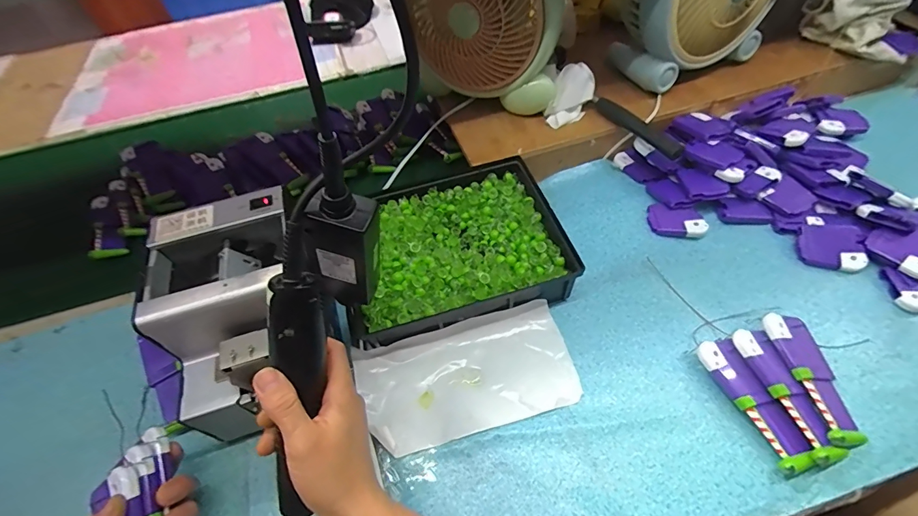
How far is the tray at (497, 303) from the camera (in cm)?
48.6
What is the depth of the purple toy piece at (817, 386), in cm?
38.5
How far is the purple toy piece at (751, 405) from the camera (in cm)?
38.0
